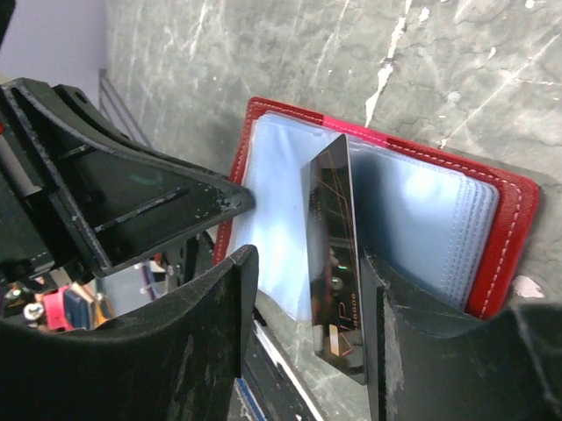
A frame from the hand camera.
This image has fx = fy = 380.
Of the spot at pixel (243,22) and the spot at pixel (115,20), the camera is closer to the spot at pixel (243,22).
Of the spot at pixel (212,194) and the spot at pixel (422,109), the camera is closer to the spot at pixel (422,109).
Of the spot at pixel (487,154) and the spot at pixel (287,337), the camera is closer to the spot at pixel (487,154).
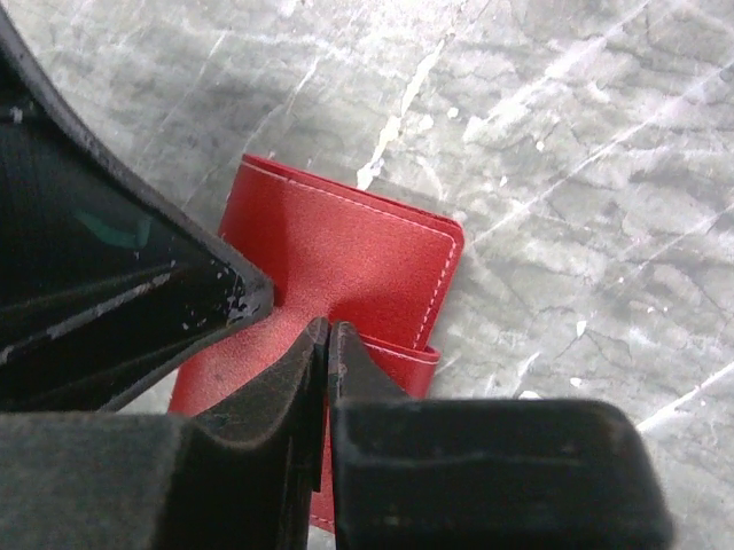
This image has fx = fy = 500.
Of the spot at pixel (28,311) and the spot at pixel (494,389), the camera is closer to the spot at pixel (28,311).
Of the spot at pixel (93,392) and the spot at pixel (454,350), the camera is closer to the spot at pixel (93,392).
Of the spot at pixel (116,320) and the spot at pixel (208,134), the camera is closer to the spot at pixel (116,320).
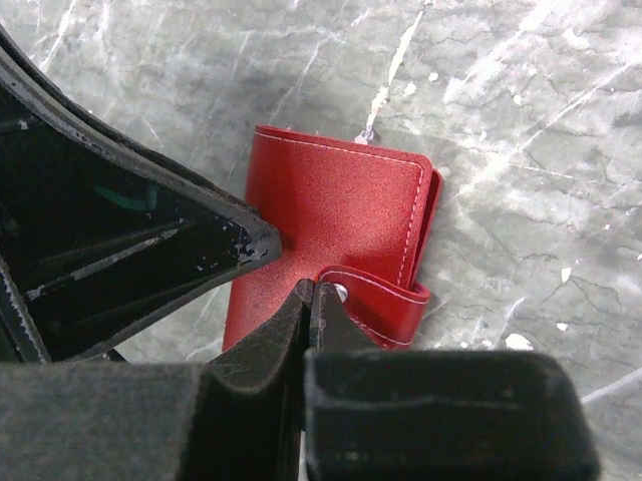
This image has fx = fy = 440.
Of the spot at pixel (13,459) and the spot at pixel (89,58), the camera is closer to the spot at pixel (13,459).
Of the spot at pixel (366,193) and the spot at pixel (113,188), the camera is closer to the spot at pixel (113,188).
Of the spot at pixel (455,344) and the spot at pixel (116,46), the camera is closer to the spot at pixel (455,344).
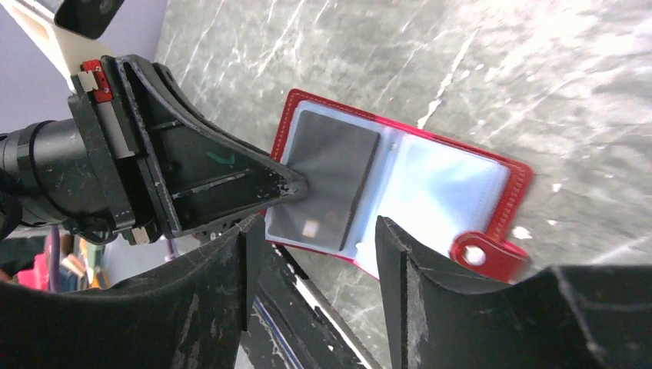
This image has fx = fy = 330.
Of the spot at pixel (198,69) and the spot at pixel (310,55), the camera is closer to the spot at pixel (310,55).
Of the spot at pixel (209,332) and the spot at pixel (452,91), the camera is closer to the spot at pixel (209,332).
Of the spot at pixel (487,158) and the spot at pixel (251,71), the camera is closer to the spot at pixel (487,158).
